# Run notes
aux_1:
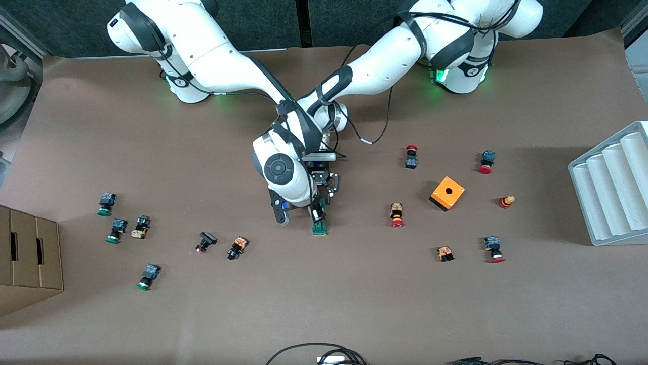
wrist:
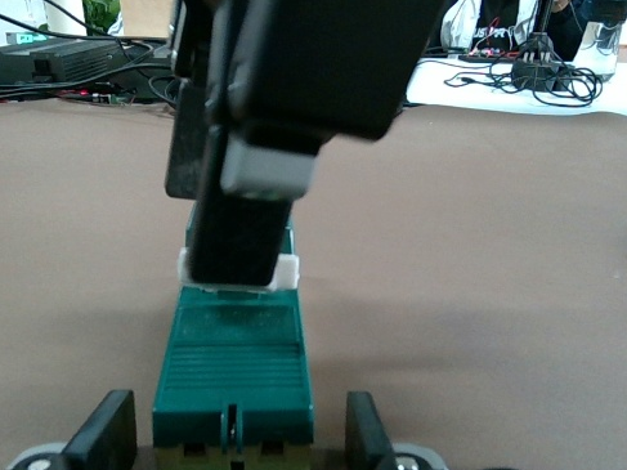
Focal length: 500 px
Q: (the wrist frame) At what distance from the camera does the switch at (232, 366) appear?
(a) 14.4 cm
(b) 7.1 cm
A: a
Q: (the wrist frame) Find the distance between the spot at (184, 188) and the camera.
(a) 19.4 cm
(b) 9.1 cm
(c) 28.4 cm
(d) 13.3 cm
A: a
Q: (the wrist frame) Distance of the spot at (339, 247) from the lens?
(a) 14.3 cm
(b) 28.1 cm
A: b
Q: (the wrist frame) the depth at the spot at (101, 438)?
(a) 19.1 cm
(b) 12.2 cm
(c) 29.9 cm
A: b
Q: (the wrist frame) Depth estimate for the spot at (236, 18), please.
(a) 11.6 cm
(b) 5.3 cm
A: a
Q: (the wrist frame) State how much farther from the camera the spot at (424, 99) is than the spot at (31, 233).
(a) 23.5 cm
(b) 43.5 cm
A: b
